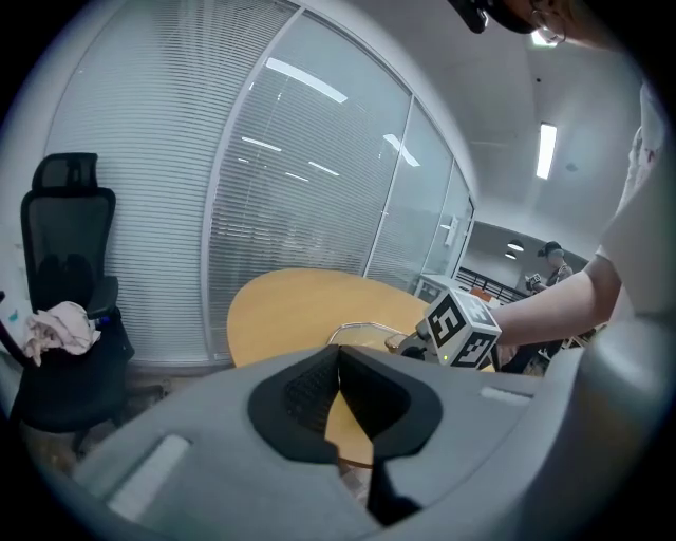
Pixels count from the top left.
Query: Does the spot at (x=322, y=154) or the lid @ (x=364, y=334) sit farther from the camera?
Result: the spot at (x=322, y=154)
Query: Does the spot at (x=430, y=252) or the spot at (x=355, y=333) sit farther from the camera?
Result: the spot at (x=430, y=252)
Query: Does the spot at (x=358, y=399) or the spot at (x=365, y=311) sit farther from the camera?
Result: the spot at (x=365, y=311)
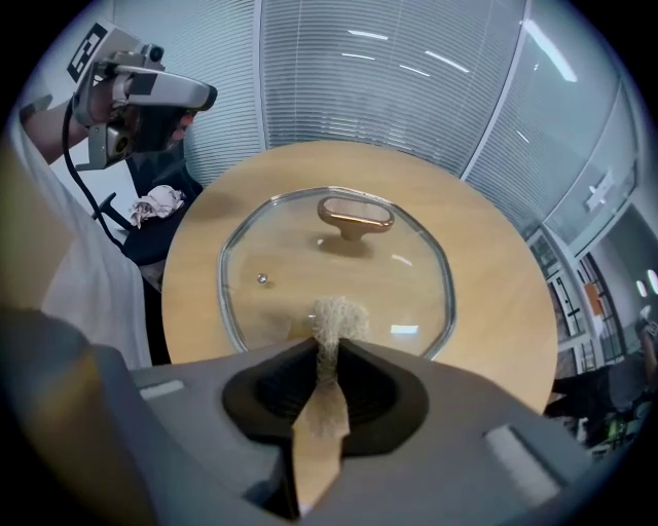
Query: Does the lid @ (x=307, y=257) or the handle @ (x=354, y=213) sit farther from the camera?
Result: the lid
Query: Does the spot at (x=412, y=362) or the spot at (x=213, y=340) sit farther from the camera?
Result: the spot at (x=213, y=340)
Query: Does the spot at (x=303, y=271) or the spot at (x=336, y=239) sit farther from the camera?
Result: the spot at (x=336, y=239)
